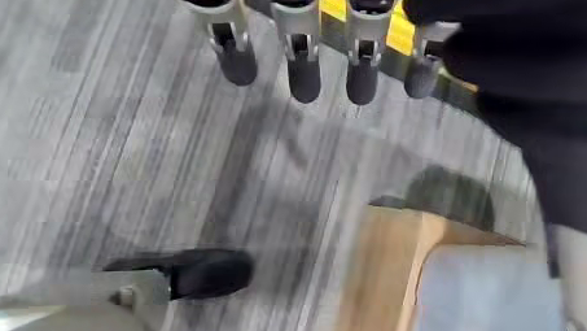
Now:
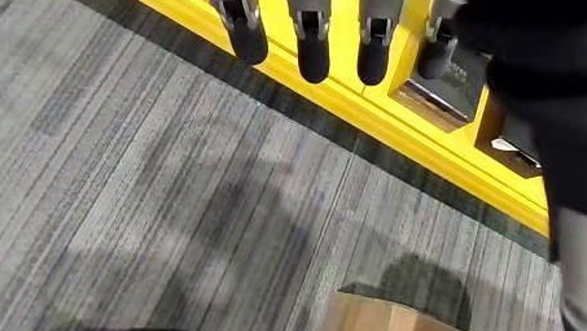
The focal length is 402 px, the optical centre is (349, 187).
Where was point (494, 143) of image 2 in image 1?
hidden
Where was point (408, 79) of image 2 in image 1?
out of view
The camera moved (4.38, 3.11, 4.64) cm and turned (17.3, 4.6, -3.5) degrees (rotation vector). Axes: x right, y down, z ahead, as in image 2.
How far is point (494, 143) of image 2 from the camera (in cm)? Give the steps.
In image 1: hidden, so can't triangulate
Depth by eye: about 45.7 cm
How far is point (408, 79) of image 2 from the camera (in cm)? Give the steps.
In image 1: out of view, so can't triangulate
Depth by eye: about 44.7 cm
